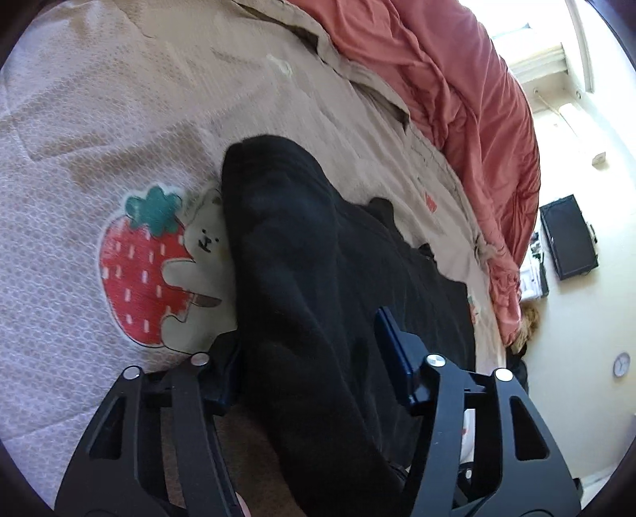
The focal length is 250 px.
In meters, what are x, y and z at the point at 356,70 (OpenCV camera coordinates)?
(0.061, -0.287, 0.303)

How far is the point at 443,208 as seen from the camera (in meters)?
0.467

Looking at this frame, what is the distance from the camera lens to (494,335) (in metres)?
0.745

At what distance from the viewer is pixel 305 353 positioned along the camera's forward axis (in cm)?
7.5

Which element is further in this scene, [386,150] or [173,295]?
[386,150]

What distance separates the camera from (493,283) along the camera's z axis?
32.19 inches

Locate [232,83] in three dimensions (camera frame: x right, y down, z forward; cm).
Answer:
(-6.2, -12.6, 14.1)

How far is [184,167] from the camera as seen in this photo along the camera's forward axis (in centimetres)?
10.7

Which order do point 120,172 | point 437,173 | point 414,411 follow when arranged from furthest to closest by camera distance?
point 437,173 → point 120,172 → point 414,411

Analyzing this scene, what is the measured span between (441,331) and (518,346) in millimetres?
1990

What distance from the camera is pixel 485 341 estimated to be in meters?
0.526

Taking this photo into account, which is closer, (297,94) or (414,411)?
(414,411)

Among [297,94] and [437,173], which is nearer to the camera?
[297,94]

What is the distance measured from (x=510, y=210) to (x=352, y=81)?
3.030ft

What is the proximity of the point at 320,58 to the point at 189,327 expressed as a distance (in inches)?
14.23

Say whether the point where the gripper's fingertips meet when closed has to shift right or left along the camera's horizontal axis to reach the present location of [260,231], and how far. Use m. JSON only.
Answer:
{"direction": "left", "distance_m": 0.022}

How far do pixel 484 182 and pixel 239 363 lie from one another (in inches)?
33.49

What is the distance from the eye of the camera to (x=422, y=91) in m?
0.398

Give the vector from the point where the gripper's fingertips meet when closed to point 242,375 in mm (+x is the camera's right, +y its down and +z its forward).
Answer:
(-28, 11, -49)

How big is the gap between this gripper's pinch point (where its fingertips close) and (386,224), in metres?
0.123

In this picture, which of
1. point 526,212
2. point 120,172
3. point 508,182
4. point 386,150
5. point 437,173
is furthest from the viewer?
point 526,212

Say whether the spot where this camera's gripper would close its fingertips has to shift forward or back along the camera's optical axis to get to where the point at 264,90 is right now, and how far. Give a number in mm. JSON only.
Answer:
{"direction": "forward", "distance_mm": 35}

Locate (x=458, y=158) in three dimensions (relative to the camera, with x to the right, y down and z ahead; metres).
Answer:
(0.374, -0.252, 0.536)

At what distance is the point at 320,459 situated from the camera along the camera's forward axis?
54 millimetres

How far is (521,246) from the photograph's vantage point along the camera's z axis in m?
0.832

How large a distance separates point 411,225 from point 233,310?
0.255 meters

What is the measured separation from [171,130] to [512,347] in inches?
89.71
